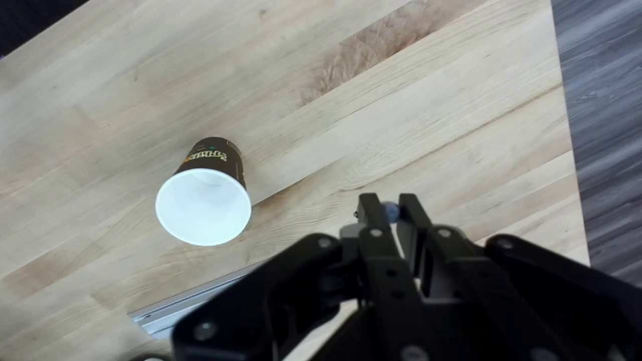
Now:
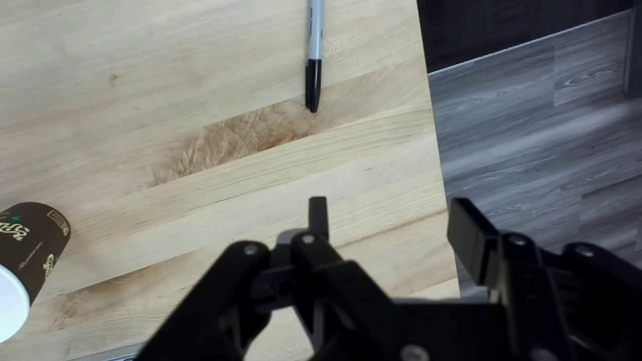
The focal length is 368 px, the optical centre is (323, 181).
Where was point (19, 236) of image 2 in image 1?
[224, 158]
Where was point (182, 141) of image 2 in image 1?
[322, 60]
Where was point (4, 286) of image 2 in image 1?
[235, 192]
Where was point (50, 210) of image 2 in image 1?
[226, 141]
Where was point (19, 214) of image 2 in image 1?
[211, 145]
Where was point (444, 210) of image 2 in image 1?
[559, 85]
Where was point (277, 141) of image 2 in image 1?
[402, 44]
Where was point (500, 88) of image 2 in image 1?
out of view
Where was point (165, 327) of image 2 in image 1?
on the gripper
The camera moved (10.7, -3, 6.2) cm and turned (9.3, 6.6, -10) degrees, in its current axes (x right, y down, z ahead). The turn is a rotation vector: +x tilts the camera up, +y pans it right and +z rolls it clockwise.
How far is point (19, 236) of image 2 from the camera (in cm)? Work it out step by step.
Same point in image 1: (224, 158)
Lens distortion: small
With the camera's turn undone = (224, 158) rotated by (-9.3, -6.6, 10) degrees = (178, 197)
Parallax in x = 178 - 19 = 159 px
Pixels from centre = 178 - 323 = -145 px
Depth = (focal length * move right - pixels from centre * move ahead) / parallax = (368 * 10.7 - (-145) * 6.2) / 159 = (3937.6 - (-899)) / 159 = 4836.6 / 159 = 30.4 cm
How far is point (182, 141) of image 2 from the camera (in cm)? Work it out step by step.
Same point in image 1: (322, 60)
Lens distortion: small
With the camera's turn undone = (322, 60) rotated by (-9.3, -6.6, 10) degrees = (296, 121)
Parallax in x = 296 - 182 = 114 px
Pixels from centre = 296 - 323 = -27 px
Depth = (focal length * move right - pixels from centre * move ahead) / parallax = (368 * 10.7 - (-27) * 6.2) / 114 = (3937.6 - (-167.4)) / 114 = 4105 / 114 = 36.0 cm
